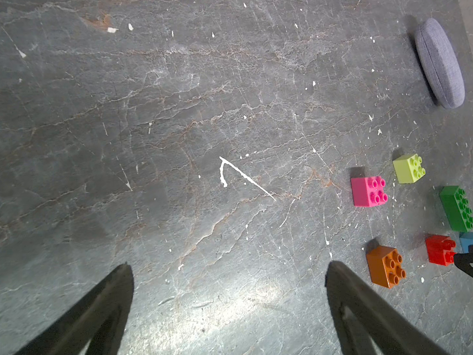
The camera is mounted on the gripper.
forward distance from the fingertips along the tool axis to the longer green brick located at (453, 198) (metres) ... 0.22
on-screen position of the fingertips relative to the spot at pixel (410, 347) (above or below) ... above
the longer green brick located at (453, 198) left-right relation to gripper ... right
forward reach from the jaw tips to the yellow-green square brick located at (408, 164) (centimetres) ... 20
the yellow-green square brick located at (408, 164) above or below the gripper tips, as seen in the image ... above
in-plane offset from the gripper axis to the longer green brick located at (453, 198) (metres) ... right by 0.36 and down by 0.13
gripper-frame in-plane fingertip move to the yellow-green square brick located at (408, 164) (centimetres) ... right by 25 and down by 6
